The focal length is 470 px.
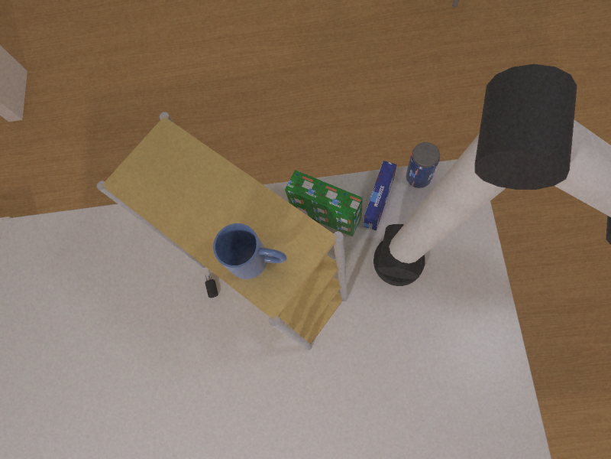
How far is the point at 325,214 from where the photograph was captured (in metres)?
1.27

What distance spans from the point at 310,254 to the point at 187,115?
1859 millimetres

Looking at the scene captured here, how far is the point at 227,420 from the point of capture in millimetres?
1231

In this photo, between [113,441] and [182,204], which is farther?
[113,441]

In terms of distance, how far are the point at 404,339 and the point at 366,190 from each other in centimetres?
43.5

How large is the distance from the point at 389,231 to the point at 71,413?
0.98 m

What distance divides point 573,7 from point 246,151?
1.79m

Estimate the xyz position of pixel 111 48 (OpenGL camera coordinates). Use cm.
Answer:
(-105.4, 97.9, -256.2)

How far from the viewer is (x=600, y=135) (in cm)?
214.4

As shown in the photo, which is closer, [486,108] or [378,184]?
[486,108]

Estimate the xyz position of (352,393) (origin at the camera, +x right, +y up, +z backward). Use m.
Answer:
(0.121, -0.423, -1.221)

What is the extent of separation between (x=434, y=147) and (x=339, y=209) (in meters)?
0.31

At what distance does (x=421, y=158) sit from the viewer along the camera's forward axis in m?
1.24

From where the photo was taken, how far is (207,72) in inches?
96.65

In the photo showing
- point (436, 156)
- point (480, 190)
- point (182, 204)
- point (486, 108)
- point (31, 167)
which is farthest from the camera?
point (31, 167)

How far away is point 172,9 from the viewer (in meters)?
2.60

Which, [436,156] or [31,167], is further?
[31,167]

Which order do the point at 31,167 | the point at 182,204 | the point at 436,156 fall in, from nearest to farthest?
the point at 182,204, the point at 436,156, the point at 31,167

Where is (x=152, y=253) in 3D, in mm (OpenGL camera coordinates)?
(-451, -71, -1392)

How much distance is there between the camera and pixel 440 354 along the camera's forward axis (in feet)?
4.03

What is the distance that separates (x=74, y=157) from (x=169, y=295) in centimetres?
140.1

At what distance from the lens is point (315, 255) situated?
0.74 meters

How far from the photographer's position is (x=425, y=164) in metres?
1.23
